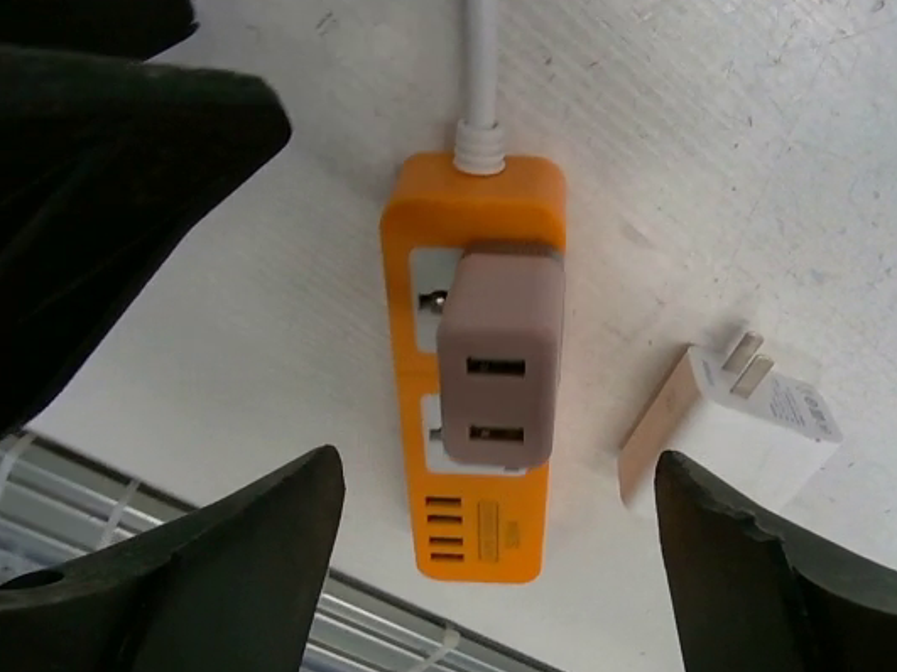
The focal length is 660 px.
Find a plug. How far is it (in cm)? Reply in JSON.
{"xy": [755, 426], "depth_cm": 20.6}
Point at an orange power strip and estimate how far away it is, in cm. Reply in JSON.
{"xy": [478, 515], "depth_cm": 23.8}
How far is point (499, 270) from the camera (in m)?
0.15
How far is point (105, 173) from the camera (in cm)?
10.8
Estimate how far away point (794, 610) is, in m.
0.07
